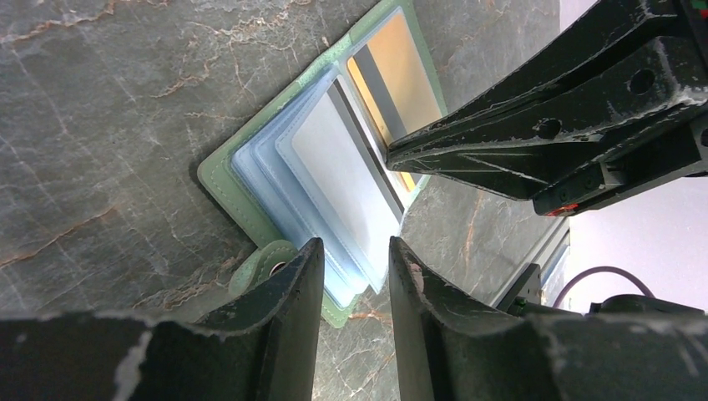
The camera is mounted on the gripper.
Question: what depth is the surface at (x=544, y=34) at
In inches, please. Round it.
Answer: 17

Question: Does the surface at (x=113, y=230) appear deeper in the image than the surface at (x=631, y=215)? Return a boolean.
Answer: False

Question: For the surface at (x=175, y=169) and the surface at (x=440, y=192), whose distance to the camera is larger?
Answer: surface at (x=440, y=192)

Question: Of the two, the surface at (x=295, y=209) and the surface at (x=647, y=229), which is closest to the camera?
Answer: surface at (x=295, y=209)

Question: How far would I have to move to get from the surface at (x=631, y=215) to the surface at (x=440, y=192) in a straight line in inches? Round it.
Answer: 18

